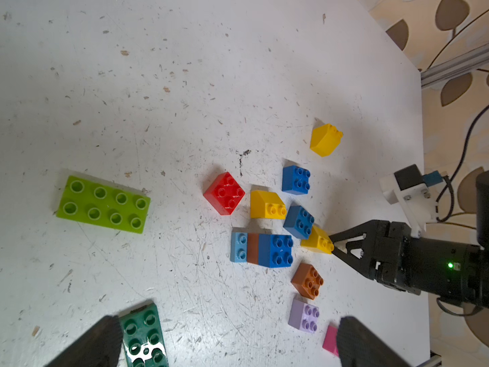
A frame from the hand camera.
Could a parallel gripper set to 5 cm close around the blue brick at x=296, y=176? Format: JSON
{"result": true}

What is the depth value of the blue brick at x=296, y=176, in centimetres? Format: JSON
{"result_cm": 29.7}

